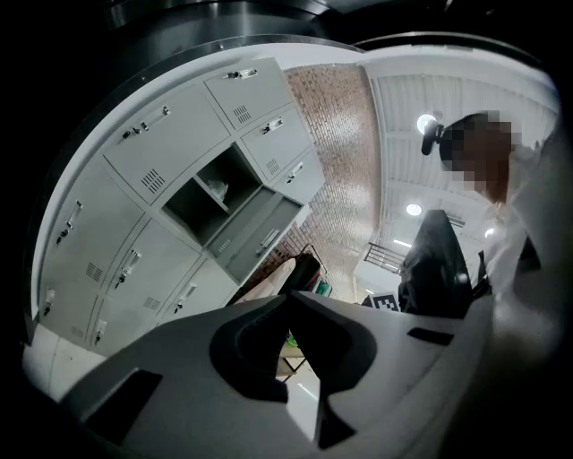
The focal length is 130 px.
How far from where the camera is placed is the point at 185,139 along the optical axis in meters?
0.376

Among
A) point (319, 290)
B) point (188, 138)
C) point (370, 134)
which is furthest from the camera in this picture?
point (370, 134)

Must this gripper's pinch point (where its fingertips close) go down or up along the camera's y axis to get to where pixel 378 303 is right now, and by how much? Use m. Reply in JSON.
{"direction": "down", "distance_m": 0.082}

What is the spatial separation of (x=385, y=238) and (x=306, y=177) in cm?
600.6

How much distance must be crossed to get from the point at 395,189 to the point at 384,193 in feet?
1.311

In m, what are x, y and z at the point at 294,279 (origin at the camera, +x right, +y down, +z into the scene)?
(0.065, 0.498, 1.281)

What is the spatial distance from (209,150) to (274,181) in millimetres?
357

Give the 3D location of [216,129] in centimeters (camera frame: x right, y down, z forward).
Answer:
(-28.7, -40.0, 43.5)

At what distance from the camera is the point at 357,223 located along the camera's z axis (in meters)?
3.083

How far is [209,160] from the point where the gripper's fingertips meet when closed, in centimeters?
58.2

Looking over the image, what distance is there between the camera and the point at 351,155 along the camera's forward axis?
6.586ft

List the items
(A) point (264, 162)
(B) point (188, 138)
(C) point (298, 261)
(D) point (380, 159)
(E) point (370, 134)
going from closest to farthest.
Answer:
1. (B) point (188, 138)
2. (A) point (264, 162)
3. (C) point (298, 261)
4. (E) point (370, 134)
5. (D) point (380, 159)

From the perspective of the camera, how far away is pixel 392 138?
2.760 metres

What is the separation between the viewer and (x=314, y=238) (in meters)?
1.910

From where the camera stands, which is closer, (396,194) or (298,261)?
(298,261)

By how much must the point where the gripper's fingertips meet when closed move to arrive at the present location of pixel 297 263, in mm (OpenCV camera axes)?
(97, 304, 1265)

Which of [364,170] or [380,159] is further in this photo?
[380,159]

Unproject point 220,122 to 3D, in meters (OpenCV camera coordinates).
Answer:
(-0.273, -0.436, 0.435)

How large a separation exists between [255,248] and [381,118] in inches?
168.06

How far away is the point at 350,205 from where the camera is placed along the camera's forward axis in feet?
8.149

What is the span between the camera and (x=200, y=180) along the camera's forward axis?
50.2cm

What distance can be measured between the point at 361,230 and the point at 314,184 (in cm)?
315.8

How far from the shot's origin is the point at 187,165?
1.362 feet

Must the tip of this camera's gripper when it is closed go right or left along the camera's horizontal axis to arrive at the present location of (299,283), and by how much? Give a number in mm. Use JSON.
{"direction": "right", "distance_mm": 113}

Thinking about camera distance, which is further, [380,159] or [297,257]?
[380,159]

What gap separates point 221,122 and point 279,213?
466 mm

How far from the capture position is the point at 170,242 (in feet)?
1.457
